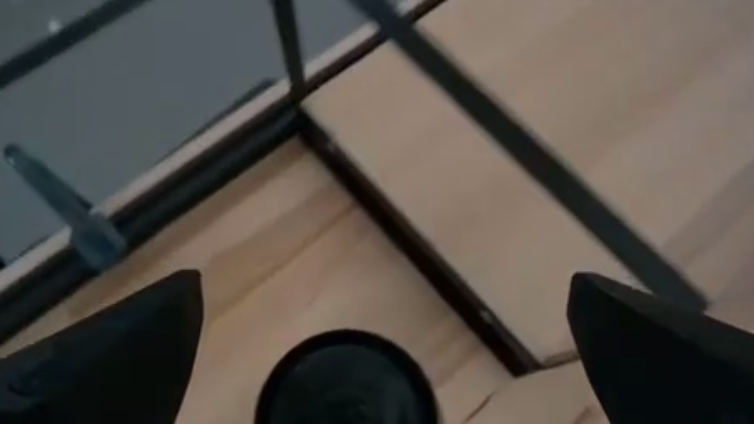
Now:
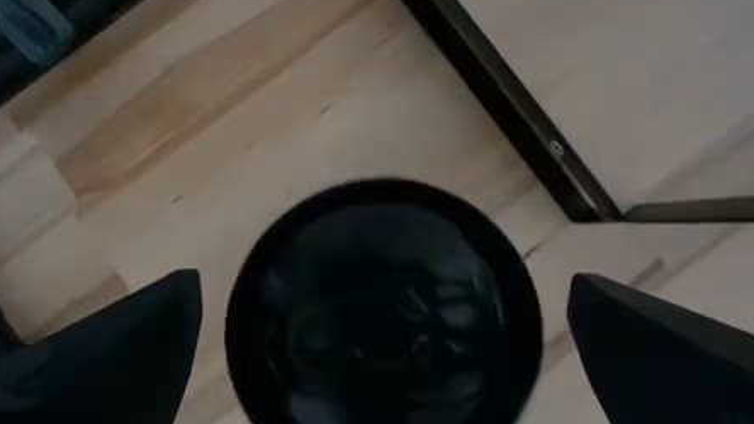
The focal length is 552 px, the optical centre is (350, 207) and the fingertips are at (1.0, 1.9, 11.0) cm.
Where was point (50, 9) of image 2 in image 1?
[111, 229]
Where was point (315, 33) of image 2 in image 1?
[304, 240]
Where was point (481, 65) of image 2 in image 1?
[428, 258]
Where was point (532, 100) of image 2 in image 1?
[465, 282]
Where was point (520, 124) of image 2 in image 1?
[463, 300]
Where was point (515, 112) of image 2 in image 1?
[457, 291]
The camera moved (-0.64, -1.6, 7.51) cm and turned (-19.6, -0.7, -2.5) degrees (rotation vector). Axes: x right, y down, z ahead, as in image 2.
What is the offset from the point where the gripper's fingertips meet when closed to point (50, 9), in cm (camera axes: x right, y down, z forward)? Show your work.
Same point in image 1: (111, 229)
Lens distortion: small
Corrected for the turn = (111, 229) rotated by (19.6, 0.7, 2.5) degrees = (111, 24)
Disparity in x = 111 - 50 = 61 px
Pixels from centre = 111 - 350 = -239 px
Depth = (focal length · move right - pixels from centre · move ahead) / disparity = (552 · (-0.64) - (-239) · 7.51) / 61 = (-353.28 - (-1794.89)) / 61 = 1441.61 / 61 = 23.6 cm
Right of the camera ≈ -13.0 cm
Down from the camera ≈ -8.6 cm
From the fingertips = (right, down, depth) - fingertips = (-13.0, -8.6, 23.6) - (1.0, 1.9, 11.0) = (-14.0, -10.5, 12.6) cm
Between the fingers? no
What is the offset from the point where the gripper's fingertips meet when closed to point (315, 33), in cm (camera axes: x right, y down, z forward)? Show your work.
Same point in image 1: (304, 240)
Lens distortion: small, but the point shifts too little to triangulate reliably
Estimated depth ≈ 25.5 cm
Right of the camera = (x - centre x) · depth / focal length = (315 - 350) · 25.5 / 552 = -1.6 cm
Down from the camera = (y - centre y) · depth / focal length = (33 - 207) · 25.5 / 552 = -8.0 cm
From the fingertips = (right, down, depth) - fingertips = (-1.6, -8.0, 25.5) - (1.0, 1.9, 11.0) = (-2.6, -9.9, 14.5) cm
Between the fingers? no
